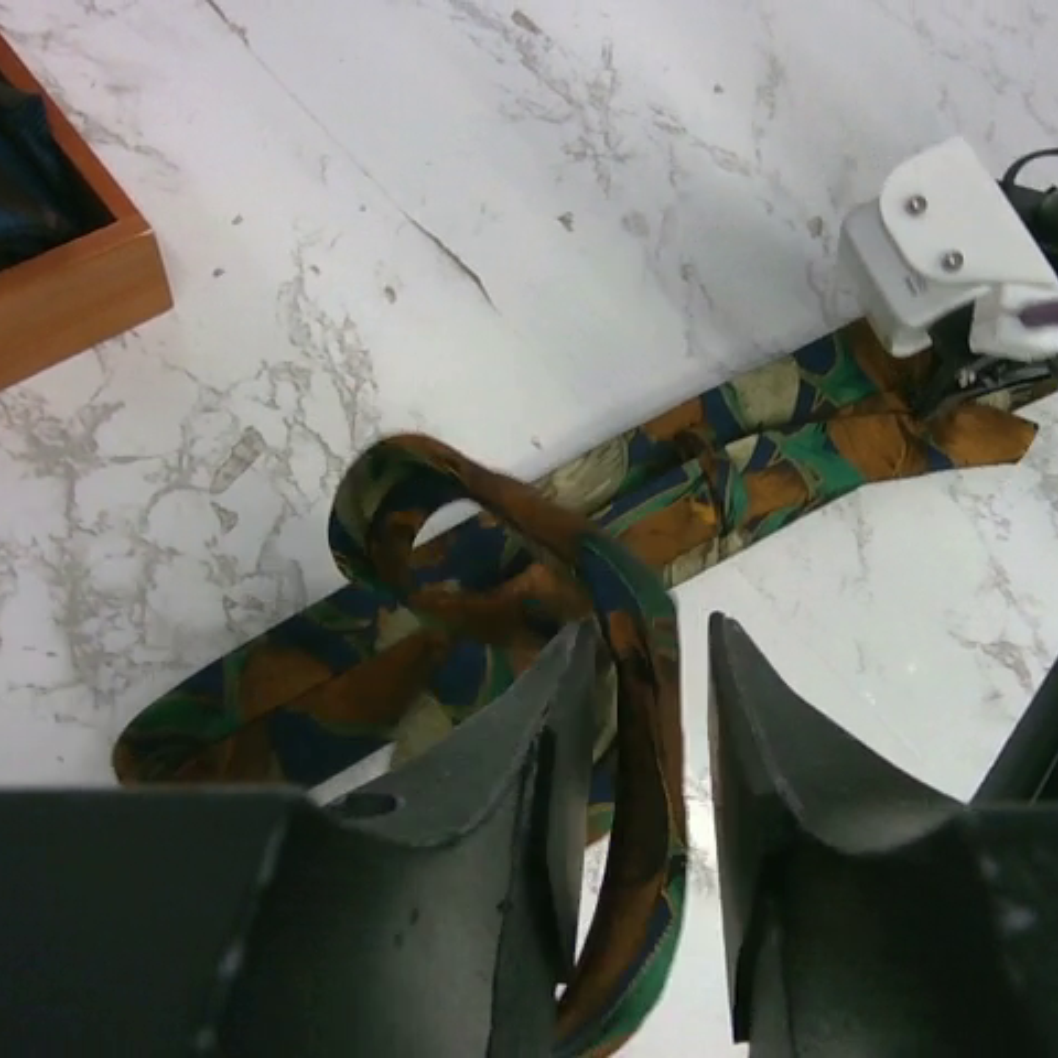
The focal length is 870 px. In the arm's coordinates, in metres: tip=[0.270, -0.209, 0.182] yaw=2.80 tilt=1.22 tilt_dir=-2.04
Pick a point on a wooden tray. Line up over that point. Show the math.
Wooden tray: at (84, 292)
Where the gripper would land: (486, 729)
Error right in the image: about -0.137 m
Error up in the image: about 0.121 m
Image right, in the arm's axes = (cos(yaw), sin(yaw)) = (cos(2.80), sin(2.80)) = (-0.942, 0.335)
Image up, in the arm's axes = (-sin(yaw), cos(yaw)) = (-0.335, -0.942)
Move = error right * image right + error up * image up = -0.137 * (-0.942, 0.335) + 0.121 * (-0.335, -0.942) = (0.089, -0.160) m
New position = tip + move = (0.270, -0.209) + (0.089, -0.160) = (0.359, -0.369) m
Length of the move = sqrt(0.089^2 + (-0.160)^2) = 0.183 m
Lined up already (within 0.02 m)? 0.183 >= 0.02, so no
